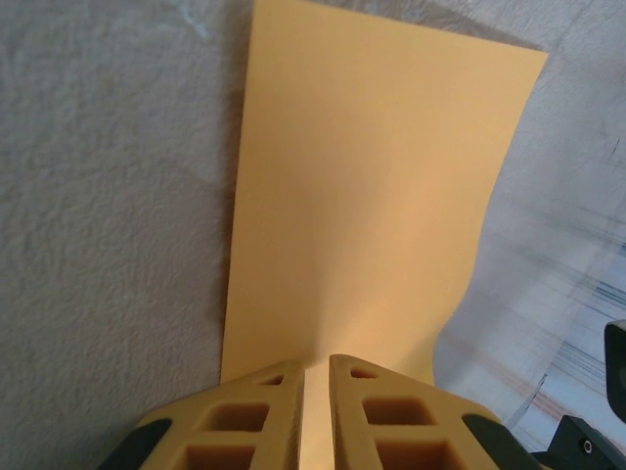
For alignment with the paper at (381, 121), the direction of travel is right.
